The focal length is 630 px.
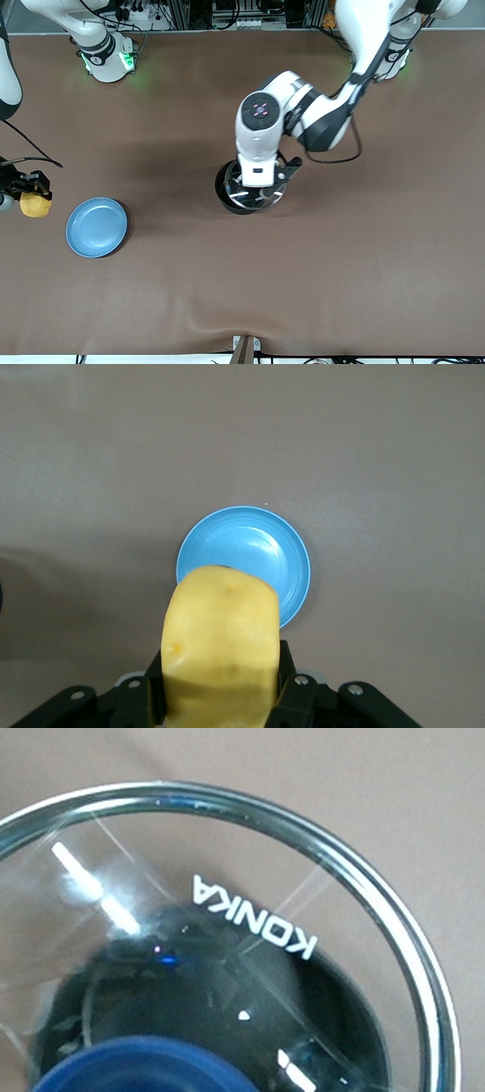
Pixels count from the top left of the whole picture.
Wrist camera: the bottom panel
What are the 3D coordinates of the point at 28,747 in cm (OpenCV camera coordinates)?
(-11.7, -8.9, 33.5)

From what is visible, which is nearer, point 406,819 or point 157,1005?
point 157,1005

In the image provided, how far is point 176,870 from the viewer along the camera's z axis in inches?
13.72

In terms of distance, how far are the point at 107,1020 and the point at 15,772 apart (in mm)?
191

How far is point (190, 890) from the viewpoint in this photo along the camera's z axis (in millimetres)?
347

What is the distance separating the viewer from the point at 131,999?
20.6cm

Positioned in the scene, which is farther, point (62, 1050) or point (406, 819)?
point (406, 819)

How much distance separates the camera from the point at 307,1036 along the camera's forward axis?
0.21m

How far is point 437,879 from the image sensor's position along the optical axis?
35.9 cm

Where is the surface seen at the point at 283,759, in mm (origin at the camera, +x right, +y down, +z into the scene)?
(21, -81, 343)

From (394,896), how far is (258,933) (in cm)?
4.7

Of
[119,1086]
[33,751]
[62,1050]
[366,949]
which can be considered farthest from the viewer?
[366,949]

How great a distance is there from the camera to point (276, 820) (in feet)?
0.57

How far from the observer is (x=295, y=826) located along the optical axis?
6.80 inches

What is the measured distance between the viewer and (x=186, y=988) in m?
0.20

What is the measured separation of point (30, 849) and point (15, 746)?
0.190 feet

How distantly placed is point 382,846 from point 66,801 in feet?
0.73
